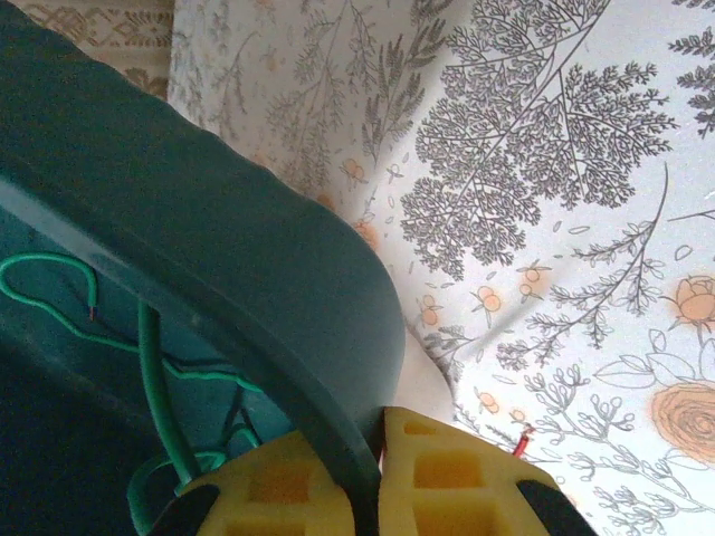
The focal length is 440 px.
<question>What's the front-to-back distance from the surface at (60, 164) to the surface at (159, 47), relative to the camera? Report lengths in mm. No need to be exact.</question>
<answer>340 mm.</answer>
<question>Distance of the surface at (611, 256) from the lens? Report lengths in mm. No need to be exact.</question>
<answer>186 mm.</answer>
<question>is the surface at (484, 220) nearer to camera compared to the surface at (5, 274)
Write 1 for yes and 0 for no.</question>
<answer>0</answer>
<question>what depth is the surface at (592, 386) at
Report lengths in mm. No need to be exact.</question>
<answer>212 mm.</answer>
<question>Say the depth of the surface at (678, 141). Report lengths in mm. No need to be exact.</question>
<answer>156 mm.</answer>
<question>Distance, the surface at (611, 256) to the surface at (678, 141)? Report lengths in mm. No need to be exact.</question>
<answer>51 mm.</answer>
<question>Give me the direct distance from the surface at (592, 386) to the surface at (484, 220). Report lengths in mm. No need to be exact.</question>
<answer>97 mm.</answer>
